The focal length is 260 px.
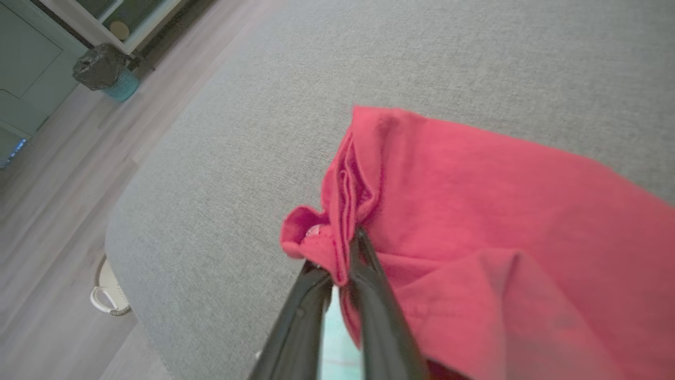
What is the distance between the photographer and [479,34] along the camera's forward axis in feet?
0.635

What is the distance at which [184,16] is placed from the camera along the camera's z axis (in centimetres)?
179.9

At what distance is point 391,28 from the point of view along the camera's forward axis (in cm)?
25.4

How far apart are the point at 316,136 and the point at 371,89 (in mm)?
62

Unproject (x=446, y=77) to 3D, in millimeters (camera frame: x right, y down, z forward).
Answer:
(79, -98, 189)

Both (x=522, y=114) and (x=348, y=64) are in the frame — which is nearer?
(x=522, y=114)

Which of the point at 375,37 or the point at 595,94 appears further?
the point at 375,37

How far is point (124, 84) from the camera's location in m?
1.416

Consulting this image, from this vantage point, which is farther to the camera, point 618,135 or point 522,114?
point 522,114

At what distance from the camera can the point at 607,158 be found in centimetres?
11.8

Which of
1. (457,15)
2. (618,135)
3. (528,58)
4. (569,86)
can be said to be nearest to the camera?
(618,135)

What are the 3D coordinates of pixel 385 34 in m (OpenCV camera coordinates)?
(0.047, -0.176, 0.255)

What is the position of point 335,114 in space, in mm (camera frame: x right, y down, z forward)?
(-3, -85, 228)

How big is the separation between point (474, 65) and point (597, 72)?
70 mm

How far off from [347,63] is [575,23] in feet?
0.582

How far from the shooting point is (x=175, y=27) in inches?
71.31

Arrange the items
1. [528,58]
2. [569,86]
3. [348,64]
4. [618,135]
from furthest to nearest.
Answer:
1. [348,64]
2. [528,58]
3. [569,86]
4. [618,135]

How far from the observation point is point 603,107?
12.8 centimetres

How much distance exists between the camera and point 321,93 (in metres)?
0.246

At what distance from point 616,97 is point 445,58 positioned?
111mm

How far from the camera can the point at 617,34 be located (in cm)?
14.2

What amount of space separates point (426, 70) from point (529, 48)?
6.7cm

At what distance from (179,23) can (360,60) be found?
229.5 centimetres
